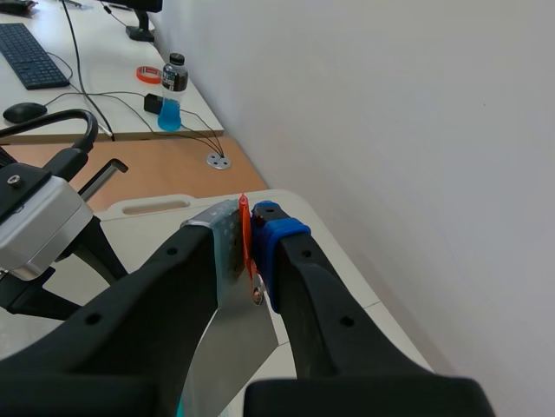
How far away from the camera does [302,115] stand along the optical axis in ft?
2.725

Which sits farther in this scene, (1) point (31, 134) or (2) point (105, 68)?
(2) point (105, 68)

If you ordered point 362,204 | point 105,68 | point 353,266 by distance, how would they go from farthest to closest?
point 105,68 → point 362,204 → point 353,266

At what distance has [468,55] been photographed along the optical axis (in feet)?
1.661

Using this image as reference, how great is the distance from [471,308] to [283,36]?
0.726 m

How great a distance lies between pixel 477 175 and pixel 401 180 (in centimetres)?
13.6

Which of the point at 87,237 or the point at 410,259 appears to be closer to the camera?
the point at 87,237

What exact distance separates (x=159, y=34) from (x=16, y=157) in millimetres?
999

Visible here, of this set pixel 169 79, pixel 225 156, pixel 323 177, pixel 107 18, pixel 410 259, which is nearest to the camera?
pixel 410 259

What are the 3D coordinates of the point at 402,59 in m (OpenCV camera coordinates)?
(0.211, -0.258, 0.592)

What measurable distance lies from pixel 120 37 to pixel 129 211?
1.162 meters

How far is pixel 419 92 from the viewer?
57.7 cm

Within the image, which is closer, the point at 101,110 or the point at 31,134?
the point at 31,134

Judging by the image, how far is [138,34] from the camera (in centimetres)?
138.6

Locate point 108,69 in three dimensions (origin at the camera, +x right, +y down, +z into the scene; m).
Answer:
(-0.597, -0.472, 1.152)

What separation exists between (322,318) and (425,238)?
60.1cm

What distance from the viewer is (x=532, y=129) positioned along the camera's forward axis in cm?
45.8

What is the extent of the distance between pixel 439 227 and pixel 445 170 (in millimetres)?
98

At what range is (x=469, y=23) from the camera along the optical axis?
0.498m

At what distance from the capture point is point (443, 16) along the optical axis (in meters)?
0.525

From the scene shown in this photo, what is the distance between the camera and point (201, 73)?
1.232 meters

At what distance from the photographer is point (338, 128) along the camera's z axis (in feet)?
2.429

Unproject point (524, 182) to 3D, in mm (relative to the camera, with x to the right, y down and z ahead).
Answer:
(342, -34, 475)
